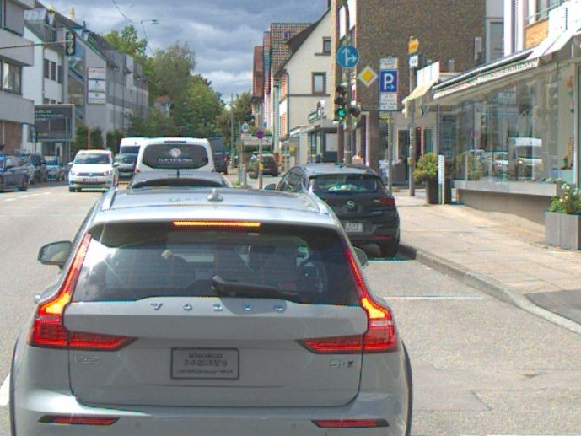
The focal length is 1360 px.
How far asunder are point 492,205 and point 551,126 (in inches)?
144

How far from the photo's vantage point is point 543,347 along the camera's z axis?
1250cm

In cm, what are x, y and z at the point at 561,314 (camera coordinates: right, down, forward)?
(285, 97, 1455)

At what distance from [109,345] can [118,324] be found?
0.11 metres

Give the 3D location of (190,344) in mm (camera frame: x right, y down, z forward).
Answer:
(-412, 499, 5652)

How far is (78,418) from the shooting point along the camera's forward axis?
18.4 feet

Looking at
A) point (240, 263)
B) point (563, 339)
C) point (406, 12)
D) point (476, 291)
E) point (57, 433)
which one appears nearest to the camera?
point (57, 433)

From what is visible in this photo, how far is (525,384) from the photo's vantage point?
411 inches

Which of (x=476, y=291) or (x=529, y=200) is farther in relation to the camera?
(x=529, y=200)

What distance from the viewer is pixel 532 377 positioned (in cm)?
1077

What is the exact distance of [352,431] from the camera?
5.67 m

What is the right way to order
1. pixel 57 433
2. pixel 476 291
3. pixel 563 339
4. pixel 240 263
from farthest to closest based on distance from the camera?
pixel 476 291, pixel 563 339, pixel 240 263, pixel 57 433

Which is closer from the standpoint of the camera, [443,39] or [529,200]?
[529,200]

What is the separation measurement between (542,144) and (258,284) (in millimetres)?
20823

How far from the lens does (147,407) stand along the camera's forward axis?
5596mm

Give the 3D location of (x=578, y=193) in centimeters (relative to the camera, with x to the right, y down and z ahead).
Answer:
(465, -38, 2223)

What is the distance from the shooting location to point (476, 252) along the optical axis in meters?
21.3

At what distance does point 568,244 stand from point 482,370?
11.3 m

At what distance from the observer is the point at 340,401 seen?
5.71 metres

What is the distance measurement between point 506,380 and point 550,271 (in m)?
7.76

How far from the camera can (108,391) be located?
5607 mm

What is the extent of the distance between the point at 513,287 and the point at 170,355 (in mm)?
11210

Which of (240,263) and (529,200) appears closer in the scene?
(240,263)
